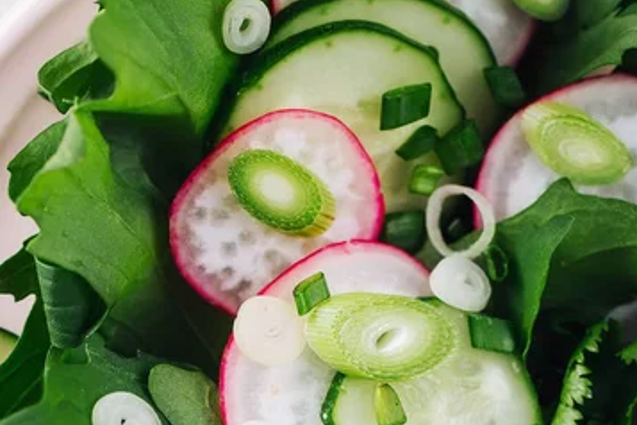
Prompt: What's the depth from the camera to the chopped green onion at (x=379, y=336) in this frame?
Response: 13.0 inches

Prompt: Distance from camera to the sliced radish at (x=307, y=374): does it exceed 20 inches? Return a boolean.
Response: false

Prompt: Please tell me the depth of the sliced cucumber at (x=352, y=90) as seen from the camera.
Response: 13.7 inches

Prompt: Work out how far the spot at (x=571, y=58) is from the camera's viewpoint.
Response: 14.4 inches

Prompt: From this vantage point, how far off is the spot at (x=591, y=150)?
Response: 13.7 inches

